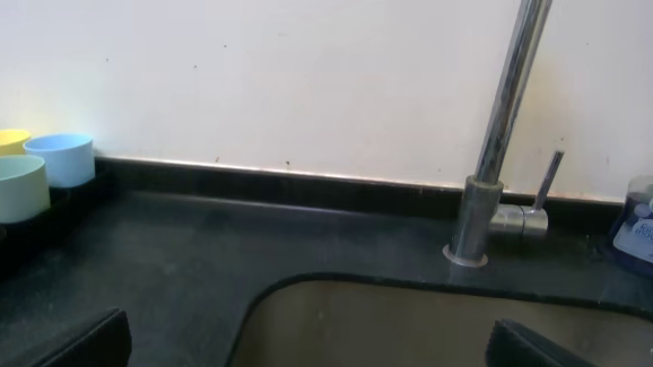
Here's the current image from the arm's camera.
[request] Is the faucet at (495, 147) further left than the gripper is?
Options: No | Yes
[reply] No
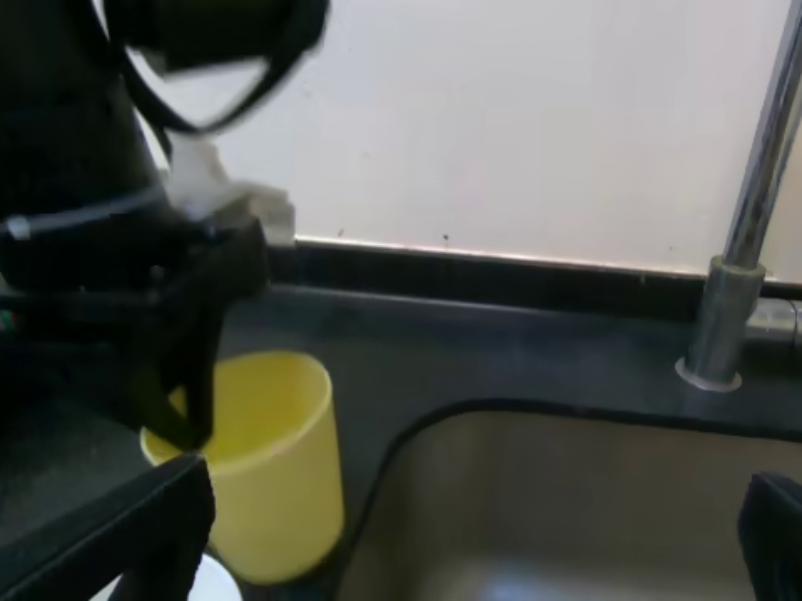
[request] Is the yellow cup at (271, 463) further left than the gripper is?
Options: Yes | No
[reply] Yes
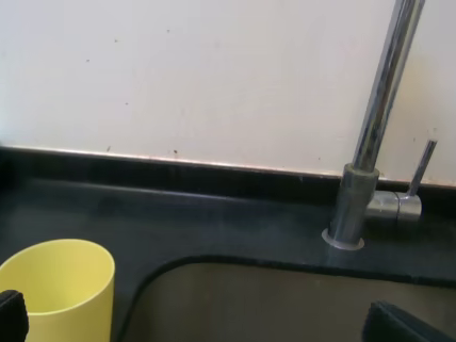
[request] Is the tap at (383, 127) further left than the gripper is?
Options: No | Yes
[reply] No
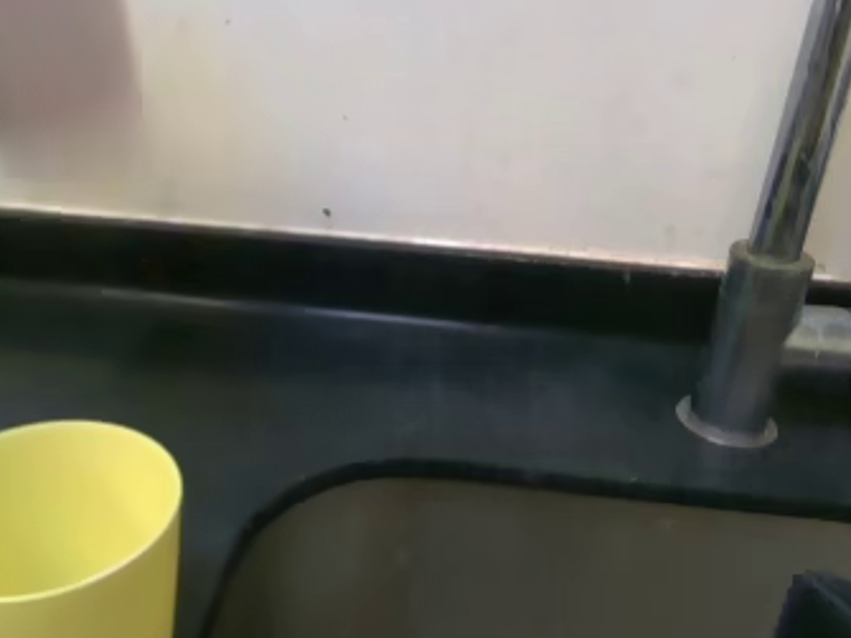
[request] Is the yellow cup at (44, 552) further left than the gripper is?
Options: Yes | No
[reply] Yes
